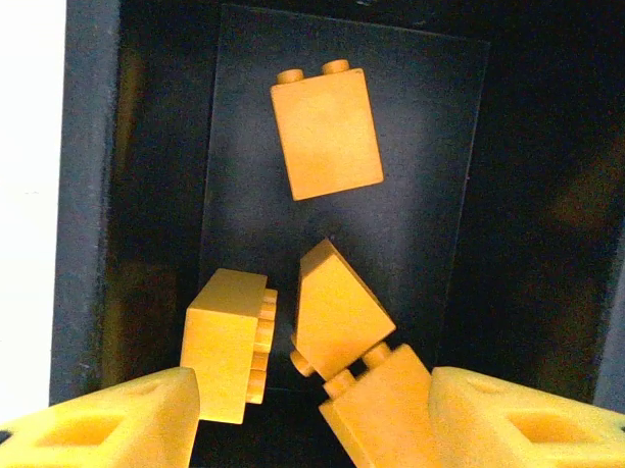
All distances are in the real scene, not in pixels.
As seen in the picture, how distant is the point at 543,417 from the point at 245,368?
0.071 m

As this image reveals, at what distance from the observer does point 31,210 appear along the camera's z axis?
15.0cm

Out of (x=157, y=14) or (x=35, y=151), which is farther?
(x=35, y=151)

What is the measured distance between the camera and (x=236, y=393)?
0.362ft

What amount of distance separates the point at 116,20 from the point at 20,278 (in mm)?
126

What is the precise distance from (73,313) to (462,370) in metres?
0.080

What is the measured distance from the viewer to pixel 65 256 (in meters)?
0.075

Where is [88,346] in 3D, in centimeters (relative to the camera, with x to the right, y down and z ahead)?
(-4.4, 2.2, 7.7)

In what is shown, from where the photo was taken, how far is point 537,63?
11.7 centimetres

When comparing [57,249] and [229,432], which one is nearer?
[57,249]

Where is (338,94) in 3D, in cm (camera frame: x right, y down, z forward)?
(0.9, -4.6, 13.1)

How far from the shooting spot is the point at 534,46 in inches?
4.70

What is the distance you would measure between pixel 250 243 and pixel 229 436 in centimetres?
6.8

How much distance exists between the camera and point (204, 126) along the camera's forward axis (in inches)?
5.46

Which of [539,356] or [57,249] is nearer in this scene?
[57,249]

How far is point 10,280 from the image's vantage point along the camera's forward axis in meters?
0.153

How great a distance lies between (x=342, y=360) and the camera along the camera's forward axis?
12.7cm
